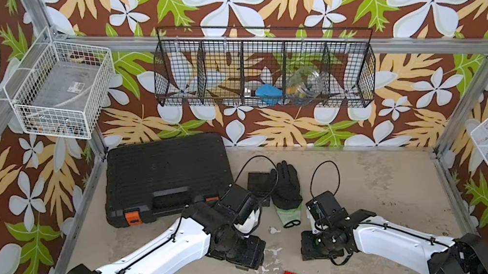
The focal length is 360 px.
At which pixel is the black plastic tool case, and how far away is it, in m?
(146, 181), 1.071 m
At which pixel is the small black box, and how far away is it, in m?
(257, 184), 1.061 m
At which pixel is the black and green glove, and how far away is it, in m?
(284, 176), 1.132 m
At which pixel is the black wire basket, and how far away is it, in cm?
(209, 66), 98.8 cm
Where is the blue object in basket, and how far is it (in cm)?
(268, 94), 95.5 cm
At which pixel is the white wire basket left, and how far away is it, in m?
(61, 89), 0.869 m
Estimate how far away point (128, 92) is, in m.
1.088
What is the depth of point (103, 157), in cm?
123.1
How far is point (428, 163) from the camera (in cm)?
121.3
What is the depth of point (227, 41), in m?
0.926
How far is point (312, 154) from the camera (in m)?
1.239
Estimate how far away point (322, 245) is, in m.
0.812
